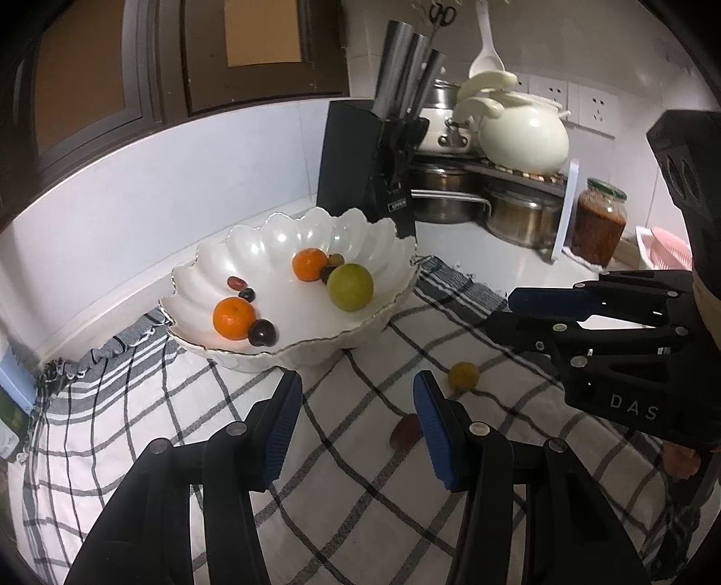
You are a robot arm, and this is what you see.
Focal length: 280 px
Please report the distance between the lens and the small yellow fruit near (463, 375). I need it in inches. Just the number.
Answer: 8.2
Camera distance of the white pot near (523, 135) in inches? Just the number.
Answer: 11.1
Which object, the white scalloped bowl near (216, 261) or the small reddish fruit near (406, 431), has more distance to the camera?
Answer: white scalloped bowl
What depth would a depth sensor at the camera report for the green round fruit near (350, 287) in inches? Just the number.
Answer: 10.8
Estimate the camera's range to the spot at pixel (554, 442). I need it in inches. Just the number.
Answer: 2.4
